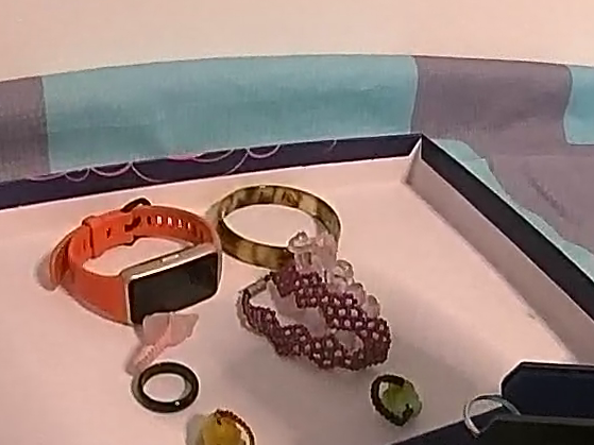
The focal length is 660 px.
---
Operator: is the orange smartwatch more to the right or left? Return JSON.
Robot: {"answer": "left"}
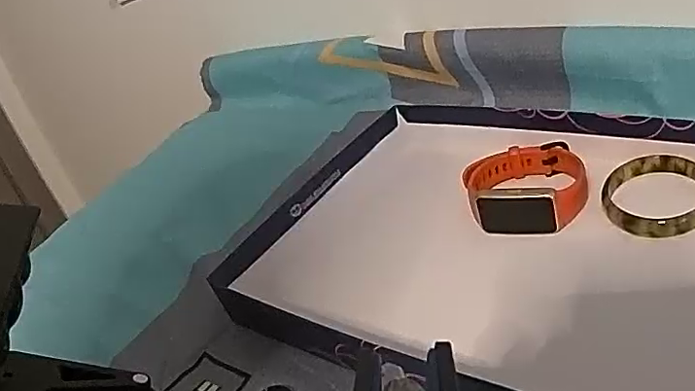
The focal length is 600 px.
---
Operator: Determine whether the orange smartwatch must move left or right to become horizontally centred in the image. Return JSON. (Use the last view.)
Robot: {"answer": "left"}
